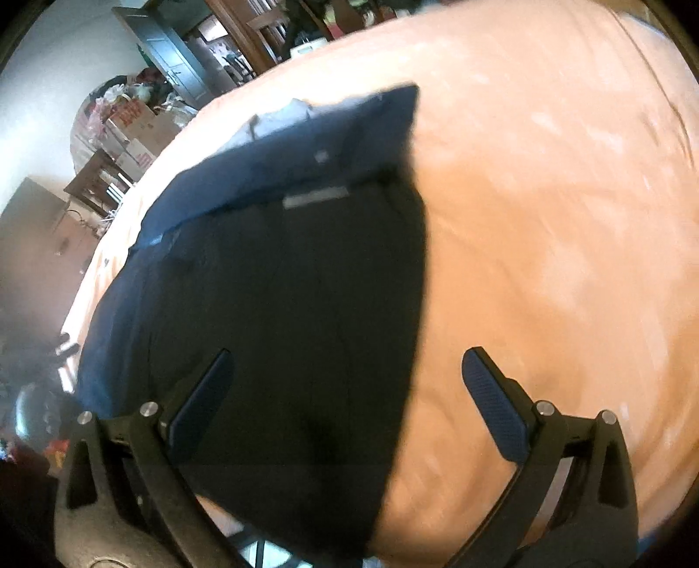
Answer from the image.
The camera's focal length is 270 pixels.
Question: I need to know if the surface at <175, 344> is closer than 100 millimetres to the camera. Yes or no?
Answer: No

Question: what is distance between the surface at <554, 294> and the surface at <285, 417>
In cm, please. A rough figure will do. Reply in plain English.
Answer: A string stretched from the surface at <554, 294> to the surface at <285, 417> would measure 20 centimetres.

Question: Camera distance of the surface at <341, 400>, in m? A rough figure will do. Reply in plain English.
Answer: Seen from the camera, the surface at <341, 400> lies at a depth of 0.16 metres.

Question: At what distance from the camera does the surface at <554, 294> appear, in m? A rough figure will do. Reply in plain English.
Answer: Measured from the camera, the surface at <554, 294> is 0.14 metres away.

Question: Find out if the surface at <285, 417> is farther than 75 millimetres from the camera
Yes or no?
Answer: Yes

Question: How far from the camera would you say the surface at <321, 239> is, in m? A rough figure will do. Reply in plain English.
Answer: From where the picture was taken, the surface at <321, 239> is about 0.22 metres away.

